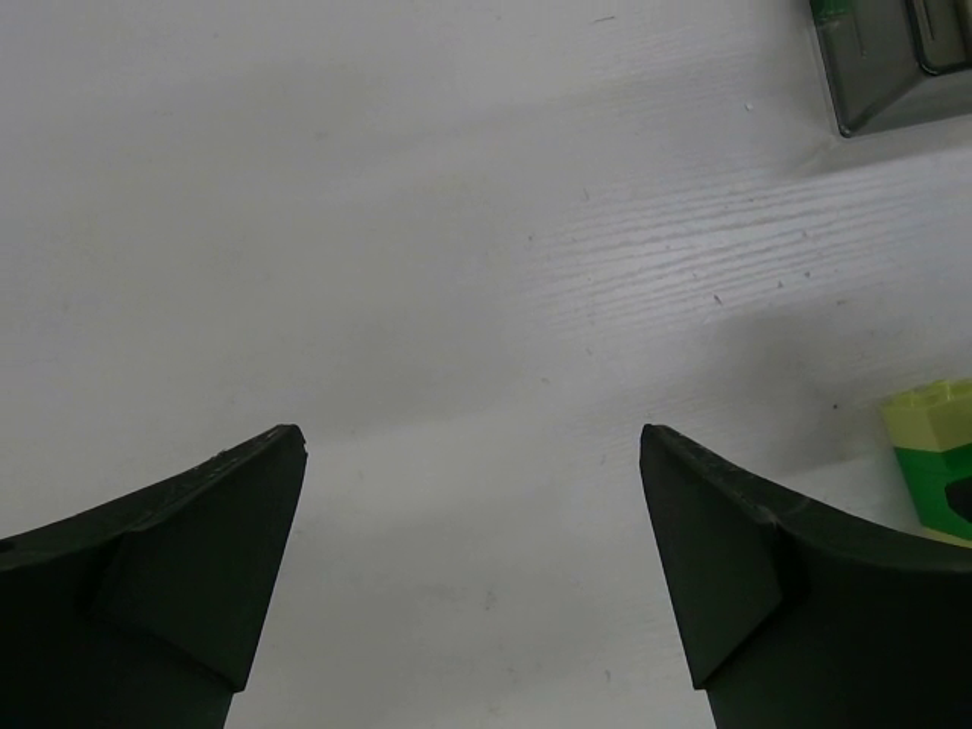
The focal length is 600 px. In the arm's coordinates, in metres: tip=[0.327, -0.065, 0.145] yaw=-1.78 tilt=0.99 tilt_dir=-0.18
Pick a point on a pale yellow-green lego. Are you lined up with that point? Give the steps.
Pale yellow-green lego: pixel (927, 418)
Going straight down, the gripper lands at: (495, 435)
Gap right in the picture ~ 0.180 m
Gap up in the picture ~ 0.004 m
Picture right, in the arm's axes = (cos(yaw), sin(yaw)) = (cos(-1.78), sin(-1.78)) = (-0.208, -0.978)
Picture up, in the arm's axes = (-sin(yaw), cos(yaw)) = (0.978, -0.208)
Move = gap right * picture right + gap up * picture up = 0.180 * (-0.208, -0.978) + 0.004 * (0.978, -0.208) = (-0.034, -0.177) m
Goal = tip + move = (0.327, -0.065) + (-0.034, -0.177) = (0.293, -0.242) m
Length of the move = sqrt((-0.034)**2 + (-0.177)**2) = 0.180 m
Lined up (within 0.02 m)? 0.180 >= 0.02, so no
